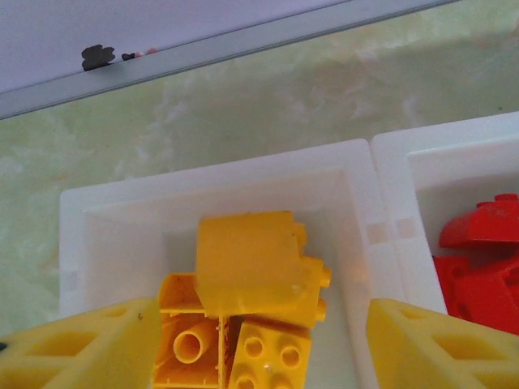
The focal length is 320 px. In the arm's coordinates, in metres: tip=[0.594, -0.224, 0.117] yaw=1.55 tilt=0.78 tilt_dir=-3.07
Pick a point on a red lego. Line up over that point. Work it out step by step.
Red lego: pixel (491, 224)
Going straight down, the gripper lands at: (269, 291)
Offset right in the image ≈ 0.099 m
Offset up in the image ≈ 0.030 m
Image right, in the arm's axes = (cos(yaw), sin(yaw)) = (cos(1.55), sin(1.55)) = (0.021, 1.000)
Image up, in the arm's axes = (-sin(yaw), cos(yaw)) = (-1.000, 0.021)
Move = offset right × image right + offset up × image up = 0.099 × (0.021, 1.000) + 0.030 × (-1.000, 0.021) = (-0.028, 0.100) m
Goal = tip + move = (0.594, -0.224) + (-0.028, 0.100) = (0.566, -0.124) m
Length of the move = √((-0.028)² + 0.100²) = 0.104 m
Lined up to begin with (within 0.02 m)? 0.104 ≥ 0.02, so no
